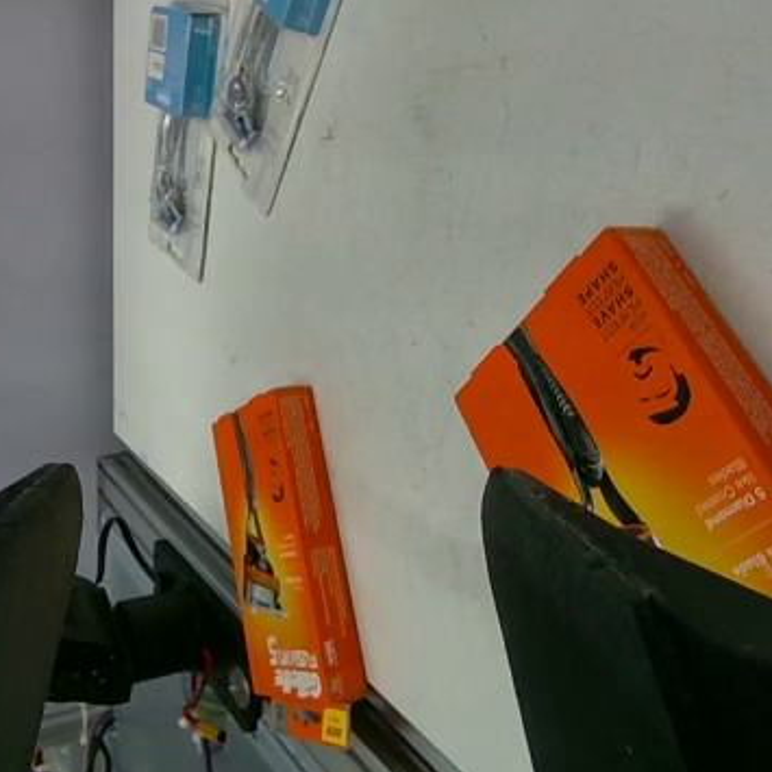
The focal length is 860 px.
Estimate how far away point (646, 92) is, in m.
0.282
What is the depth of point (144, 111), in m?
0.718
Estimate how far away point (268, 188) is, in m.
0.527
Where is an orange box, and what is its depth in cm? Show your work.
Position in the image: (283, 536)
Edge pixels: (263, 393), (318, 739)
Apparent size = √((318 - 263)² + (739 - 393)²) = 350 px
True size ≈ 19.8 cm
Depth = focal length · true size / apparent size = 860 · 19.8 / 350 = 48.7 cm
